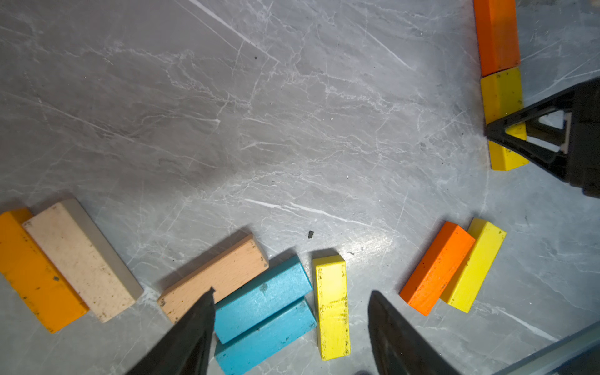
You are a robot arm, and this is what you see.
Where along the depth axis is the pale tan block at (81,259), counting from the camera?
15.6 cm
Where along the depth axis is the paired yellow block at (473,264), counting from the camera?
21.7 cm
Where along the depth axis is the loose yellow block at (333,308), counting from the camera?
19.6 cm
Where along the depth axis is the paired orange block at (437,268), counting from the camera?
21.1 cm
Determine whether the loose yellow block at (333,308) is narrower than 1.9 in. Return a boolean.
true
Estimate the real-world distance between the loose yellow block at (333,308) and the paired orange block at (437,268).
11.2 cm
